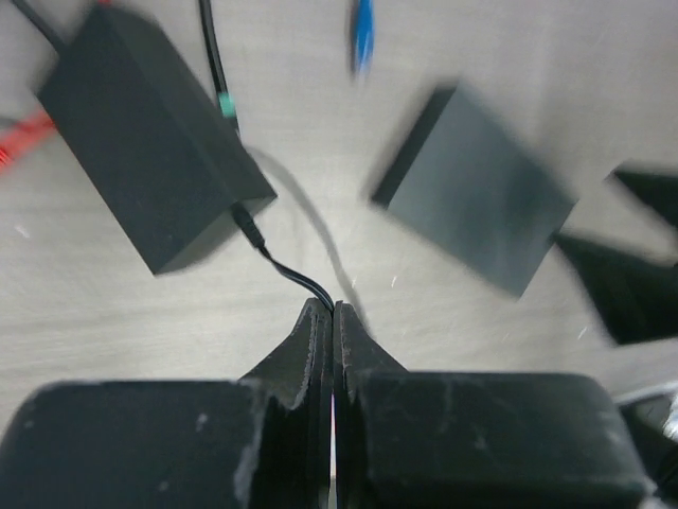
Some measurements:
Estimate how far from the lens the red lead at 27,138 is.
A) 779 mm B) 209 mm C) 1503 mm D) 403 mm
B
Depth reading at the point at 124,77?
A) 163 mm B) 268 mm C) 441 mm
A
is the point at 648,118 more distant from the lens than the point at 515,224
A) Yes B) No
A
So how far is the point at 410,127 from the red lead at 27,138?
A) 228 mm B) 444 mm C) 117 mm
A
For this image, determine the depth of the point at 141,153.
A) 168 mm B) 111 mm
A
